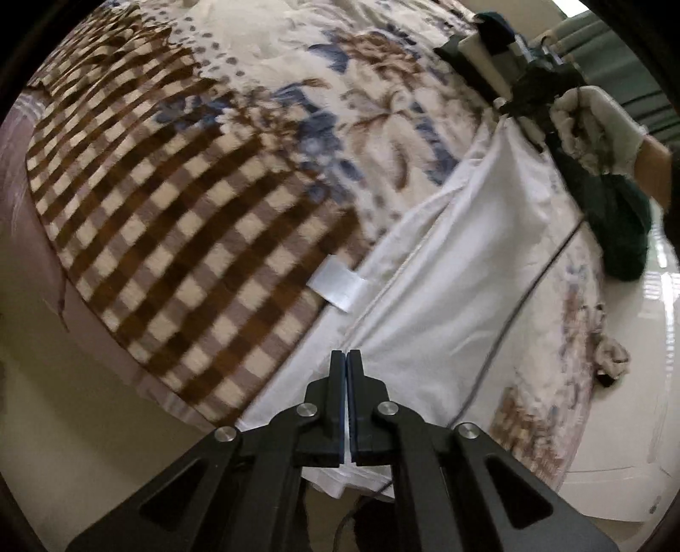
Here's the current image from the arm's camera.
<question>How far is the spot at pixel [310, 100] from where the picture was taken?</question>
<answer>19.1cm.</answer>
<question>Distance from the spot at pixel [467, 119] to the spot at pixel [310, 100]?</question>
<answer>26.6cm.</answer>
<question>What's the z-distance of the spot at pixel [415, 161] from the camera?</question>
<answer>23.1cm.</answer>
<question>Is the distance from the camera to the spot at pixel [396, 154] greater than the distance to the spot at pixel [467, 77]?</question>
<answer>No.</answer>
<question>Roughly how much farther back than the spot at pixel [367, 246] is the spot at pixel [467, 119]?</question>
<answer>10.4cm.</answer>
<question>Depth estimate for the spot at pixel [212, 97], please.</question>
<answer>15.2cm.</answer>
